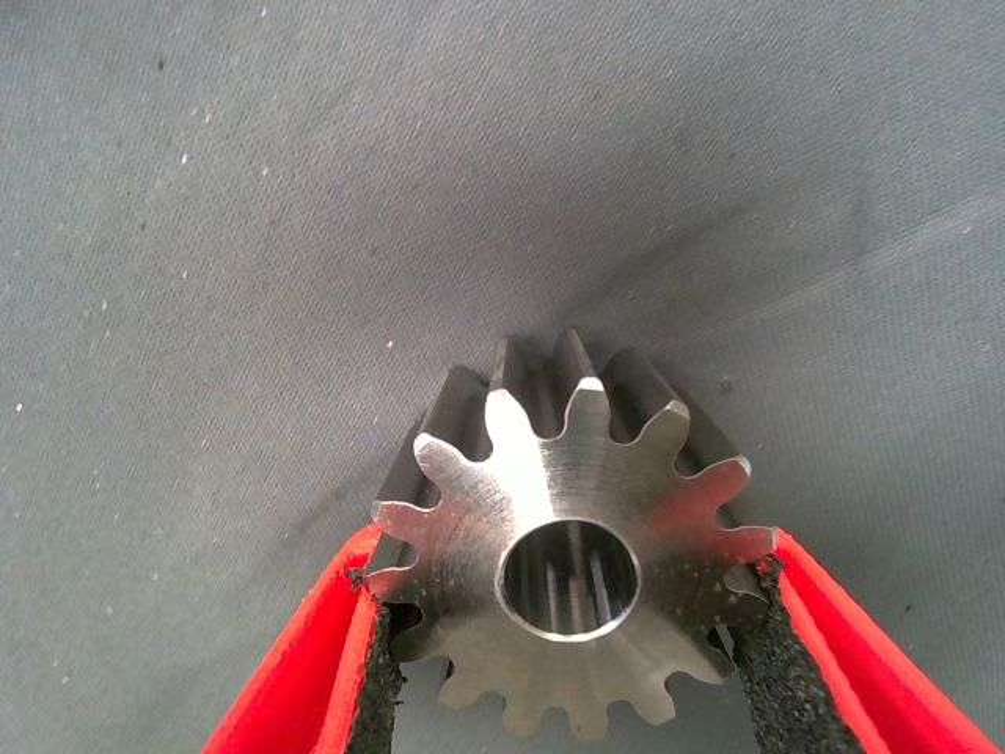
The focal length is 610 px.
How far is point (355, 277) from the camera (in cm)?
9.7
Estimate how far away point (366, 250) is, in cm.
9.6
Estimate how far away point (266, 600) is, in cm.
12.0
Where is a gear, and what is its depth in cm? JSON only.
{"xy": [553, 613], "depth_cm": 7.5}
